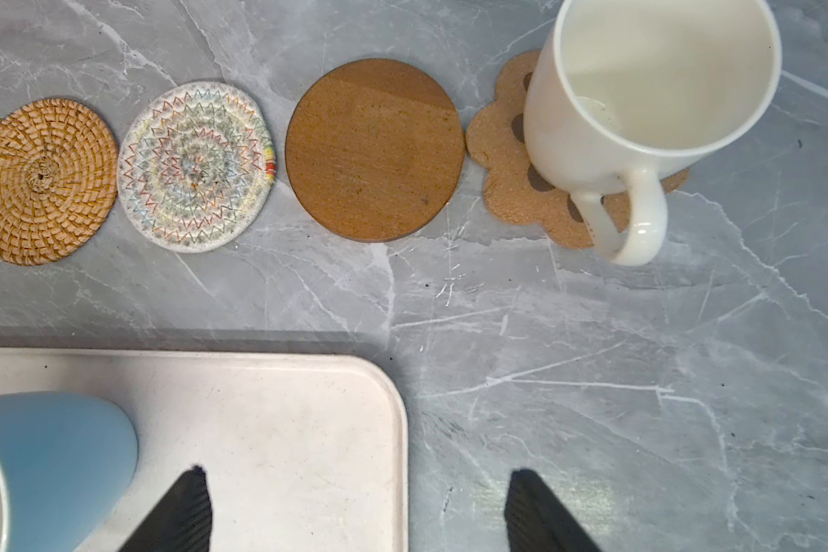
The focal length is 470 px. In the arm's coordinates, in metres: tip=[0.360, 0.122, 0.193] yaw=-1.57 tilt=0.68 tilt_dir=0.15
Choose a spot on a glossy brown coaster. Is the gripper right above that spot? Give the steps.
Glossy brown coaster: at (375, 148)
Where the gripper would land: (398, 392)
Gap right in the picture ≈ -0.013 m
Gap up in the picture ≈ 0.132 m
Picture right, in the arm's axes = (cos(yaw), sin(yaw)) = (cos(-1.57), sin(-1.57)) = (0.001, -1.000)
Picture up, in the arm's axes = (-sin(yaw), cos(yaw)) = (1.000, 0.001)
Move = gap right · picture right + gap up · picture up = -0.013 · (0.001, -1.000) + 0.132 · (1.000, 0.001) = (0.132, 0.013) m
Target = tip + move = (0.360, 0.122) + (0.132, 0.013) = (0.492, 0.135) m
Distance to move = √(0.132² + 0.013²) = 0.133 m
Lined up (within 0.02 m)? 0.133 ≥ 0.02, so no
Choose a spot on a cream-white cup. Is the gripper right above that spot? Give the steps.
Cream-white cup: at (658, 70)
Where the gripper would land: (398, 392)
Gap right in the picture ≈ 0.133 m
Gap up in the picture ≈ 0.148 m
Picture right, in the arm's axes = (cos(yaw), sin(yaw)) = (cos(-1.57), sin(-1.57)) = (0.001, -1.000)
Picture up, in the arm's axes = (-sin(yaw), cos(yaw)) = (1.000, 0.001)
Move = gap right · picture right + gap up · picture up = 0.133 · (0.001, -1.000) + 0.148 · (1.000, 0.001) = (0.148, -0.133) m
Target = tip + move = (0.360, 0.122) + (0.148, -0.133) = (0.508, -0.011) m
Distance to move = √(0.148² + (-0.133)²) = 0.199 m
Lined up (within 0.02 m)? 0.199 ≥ 0.02, so no
